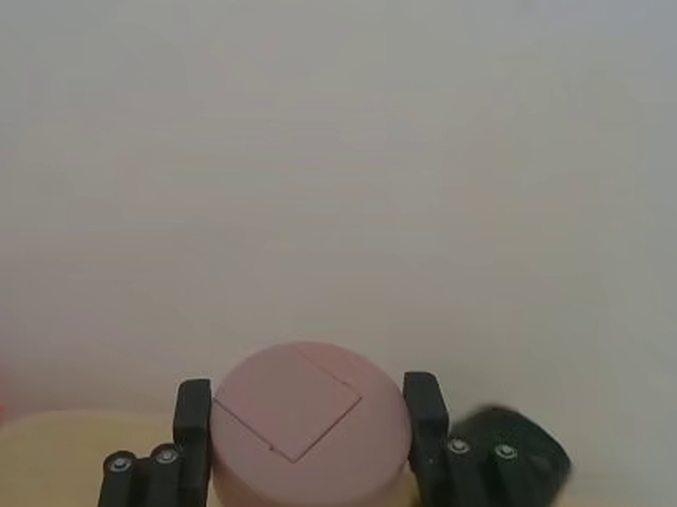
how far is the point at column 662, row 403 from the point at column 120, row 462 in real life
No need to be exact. 243mm
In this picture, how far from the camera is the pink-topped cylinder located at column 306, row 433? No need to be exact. 156mm
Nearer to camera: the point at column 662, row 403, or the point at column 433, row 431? the point at column 433, row 431
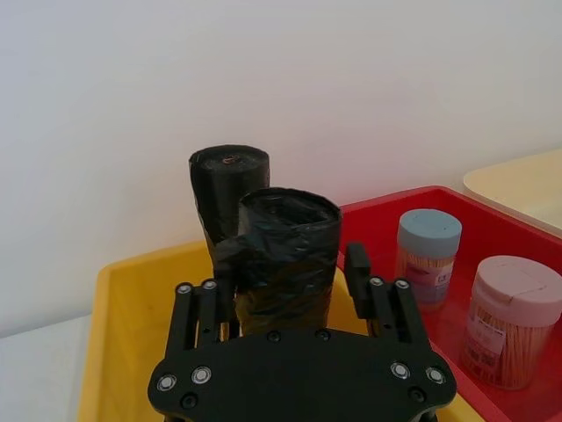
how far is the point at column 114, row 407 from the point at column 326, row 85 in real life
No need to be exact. 312mm
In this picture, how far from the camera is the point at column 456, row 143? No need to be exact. 443mm
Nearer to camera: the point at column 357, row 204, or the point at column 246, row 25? the point at column 246, row 25
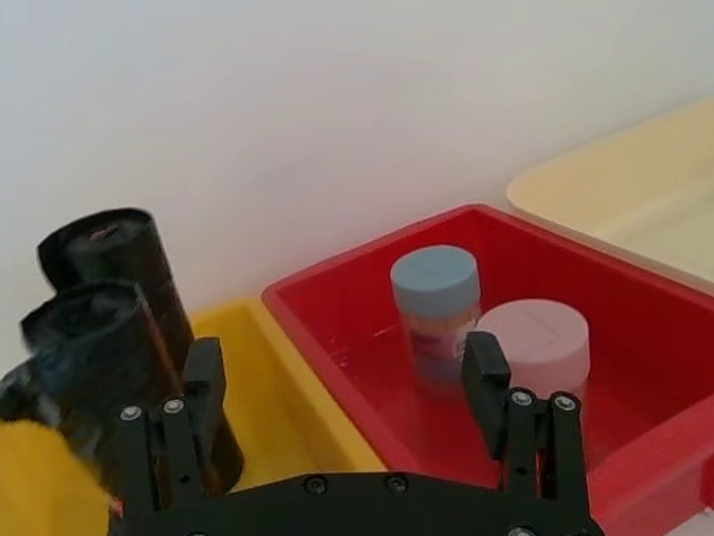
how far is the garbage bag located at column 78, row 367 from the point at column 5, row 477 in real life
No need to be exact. 191mm
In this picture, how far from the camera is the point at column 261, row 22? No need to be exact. 358mm
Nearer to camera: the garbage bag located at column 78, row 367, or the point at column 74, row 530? the garbage bag located at column 78, row 367
